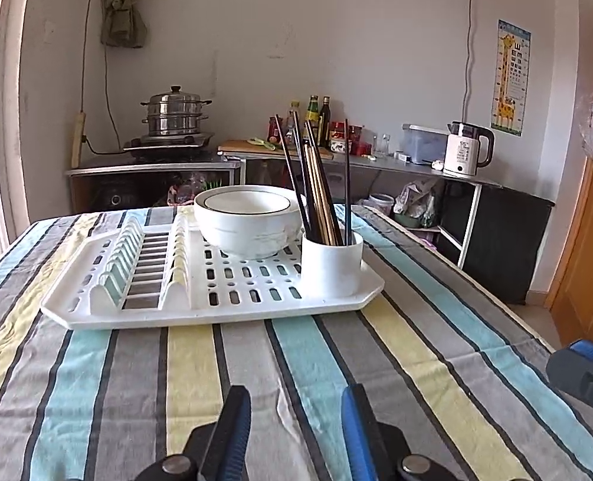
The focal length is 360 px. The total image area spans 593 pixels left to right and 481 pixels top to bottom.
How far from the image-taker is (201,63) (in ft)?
5.28

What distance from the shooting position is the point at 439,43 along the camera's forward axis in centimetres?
161.5

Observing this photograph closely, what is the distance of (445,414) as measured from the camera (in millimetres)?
251

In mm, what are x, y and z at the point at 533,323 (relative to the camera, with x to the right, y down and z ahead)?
(1362, 420, 1718)

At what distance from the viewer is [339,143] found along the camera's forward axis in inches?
64.21

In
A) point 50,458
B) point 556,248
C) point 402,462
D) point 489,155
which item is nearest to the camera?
point 402,462

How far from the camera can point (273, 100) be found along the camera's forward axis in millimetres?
1697

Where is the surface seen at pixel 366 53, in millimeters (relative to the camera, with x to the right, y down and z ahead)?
(345, -956, 1635)

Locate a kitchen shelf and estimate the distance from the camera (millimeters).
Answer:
[359,162], 1439 millimeters

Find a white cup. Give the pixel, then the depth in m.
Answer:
(333, 262), 0.379 m

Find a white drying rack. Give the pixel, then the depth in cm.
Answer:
(158, 303), 35.3 cm

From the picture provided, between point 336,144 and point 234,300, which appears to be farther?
point 336,144

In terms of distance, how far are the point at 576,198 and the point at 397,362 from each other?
2126mm

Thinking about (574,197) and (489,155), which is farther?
(574,197)

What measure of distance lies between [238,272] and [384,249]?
25.1 centimetres

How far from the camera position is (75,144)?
1.25 meters

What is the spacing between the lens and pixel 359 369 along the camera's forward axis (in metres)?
0.30

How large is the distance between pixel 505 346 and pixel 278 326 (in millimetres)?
254

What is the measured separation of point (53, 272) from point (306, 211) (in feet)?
1.16

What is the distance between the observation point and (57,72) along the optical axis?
1073 millimetres

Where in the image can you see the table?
(64, 398)

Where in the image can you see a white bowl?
(249,218)
